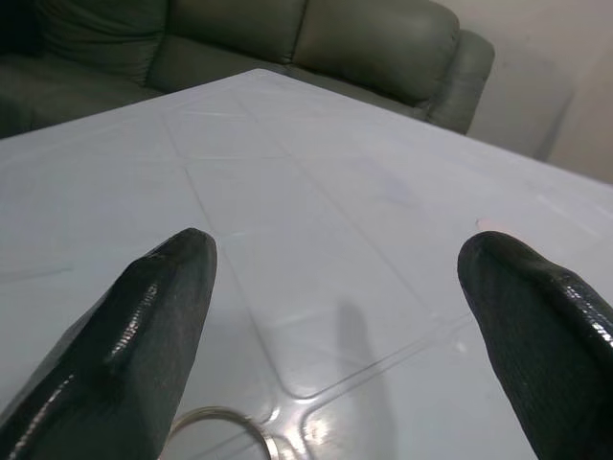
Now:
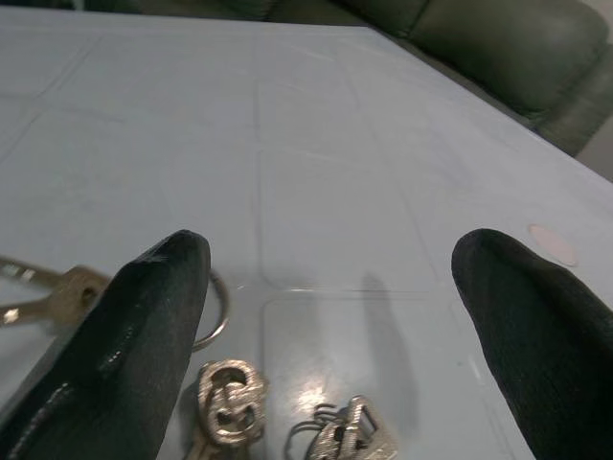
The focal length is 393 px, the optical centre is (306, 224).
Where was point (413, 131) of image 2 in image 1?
[343, 164]
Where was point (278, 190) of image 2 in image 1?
[254, 281]
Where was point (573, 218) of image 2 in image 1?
[502, 199]
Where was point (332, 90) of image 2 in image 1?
[256, 147]
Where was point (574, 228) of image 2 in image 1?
[507, 209]
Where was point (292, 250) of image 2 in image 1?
[297, 346]
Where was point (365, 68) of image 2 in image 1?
[275, 112]
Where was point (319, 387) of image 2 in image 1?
out of view
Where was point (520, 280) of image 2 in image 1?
on the gripper
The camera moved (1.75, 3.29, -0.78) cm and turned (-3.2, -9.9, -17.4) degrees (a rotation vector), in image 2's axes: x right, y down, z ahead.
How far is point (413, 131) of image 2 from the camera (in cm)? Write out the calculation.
Match in image 1: (343, 164)
Lens distortion: small
Corrected for the turn = (343, 164) rotated by (3.2, 9.9, 17.4) degrees = (434, 164)
Parallax in y = 164 - 131 = 33 px
Pixels from centre = 164 - 224 = -60 px
Depth = (focal length · move down - pixels from centre · move ahead) / parallax = (393 · 3.29 - (-60) · (-0.78)) / 33 = (1292.97 - 46.8) / 33 = 1246.17 / 33 = 37.8 cm
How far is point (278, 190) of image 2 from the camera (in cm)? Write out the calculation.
Match in image 1: (254, 281)
Lens distortion: small
Corrected for the turn = (254, 281) rotated by (3.2, 9.9, 17.4) degrees = (310, 251)
Parallax in y = 251 - 190 = 61 px
Pixels from centre = 251 - 224 = 27 px
Depth = (focal length · move down - pixels from centre · move ahead) / parallax = (393 · 3.29 - 27 · (-0.78)) / 61 = (1292.97 - (-21.06)) / 61 = 1314.03 / 61 = 21.5 cm
